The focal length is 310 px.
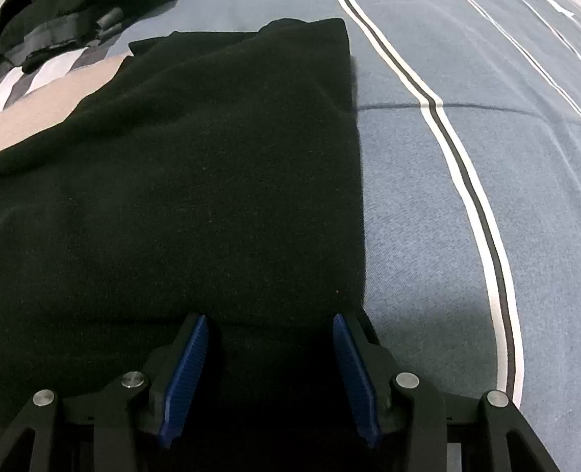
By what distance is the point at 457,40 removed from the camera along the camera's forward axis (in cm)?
20.2

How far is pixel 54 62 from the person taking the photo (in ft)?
0.732

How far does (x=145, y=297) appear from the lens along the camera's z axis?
111 millimetres

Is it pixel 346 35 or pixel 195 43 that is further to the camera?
pixel 195 43

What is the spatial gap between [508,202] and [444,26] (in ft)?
0.629

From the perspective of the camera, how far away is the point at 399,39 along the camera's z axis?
0.199m

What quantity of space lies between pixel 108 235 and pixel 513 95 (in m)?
0.271

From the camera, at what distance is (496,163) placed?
14.4cm

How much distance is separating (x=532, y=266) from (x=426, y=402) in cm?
10.6

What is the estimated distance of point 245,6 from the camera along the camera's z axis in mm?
237

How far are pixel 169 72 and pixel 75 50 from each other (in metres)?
0.208

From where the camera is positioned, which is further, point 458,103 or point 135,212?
point 458,103

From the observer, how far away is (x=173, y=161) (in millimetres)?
133

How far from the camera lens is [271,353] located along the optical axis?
0.107 meters

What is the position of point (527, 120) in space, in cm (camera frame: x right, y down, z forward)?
(16.6, -7.8, 15.9)

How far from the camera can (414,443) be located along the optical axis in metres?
0.052

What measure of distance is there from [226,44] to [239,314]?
0.592 ft

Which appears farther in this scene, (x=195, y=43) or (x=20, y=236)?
(x=195, y=43)

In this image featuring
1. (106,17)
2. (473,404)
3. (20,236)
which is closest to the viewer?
(473,404)

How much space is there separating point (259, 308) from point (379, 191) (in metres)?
0.076

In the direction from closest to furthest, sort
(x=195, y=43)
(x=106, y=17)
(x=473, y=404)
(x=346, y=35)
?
(x=473, y=404), (x=346, y=35), (x=195, y=43), (x=106, y=17)

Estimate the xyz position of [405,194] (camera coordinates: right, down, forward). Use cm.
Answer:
(5.4, -1.9, 13.8)

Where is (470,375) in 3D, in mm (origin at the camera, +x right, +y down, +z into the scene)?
(74, 57, 103)
